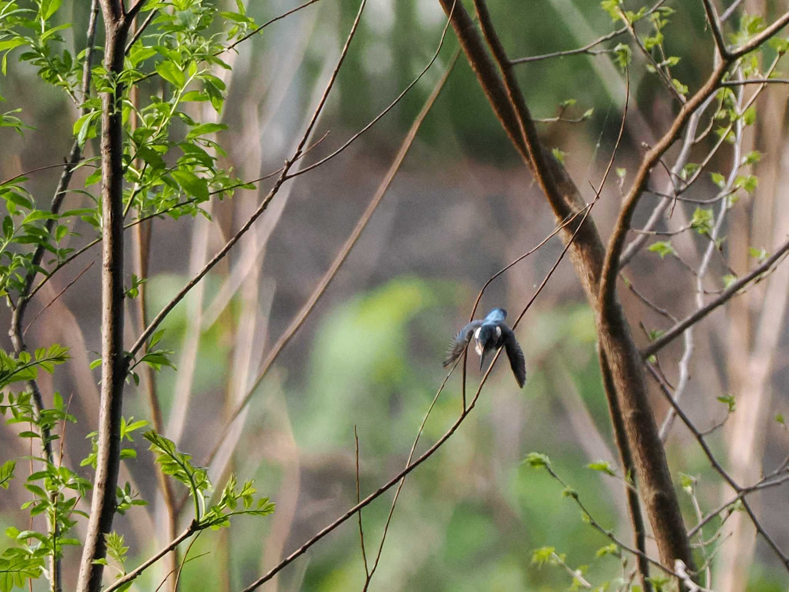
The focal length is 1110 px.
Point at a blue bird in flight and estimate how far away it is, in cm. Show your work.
Location: (490, 342)
Edge pixels: (460, 332), (525, 360)
Apparent size = √((525 − 460)² + (360 − 332)²) = 71 px
Actual size ≈ 7.8 cm
Distance from the camera = focal length × actual size / apparent size = 1110 × 7.8 / 71 = 121.9 cm
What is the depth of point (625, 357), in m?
1.664
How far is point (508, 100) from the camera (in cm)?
163.9
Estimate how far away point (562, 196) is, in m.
1.668
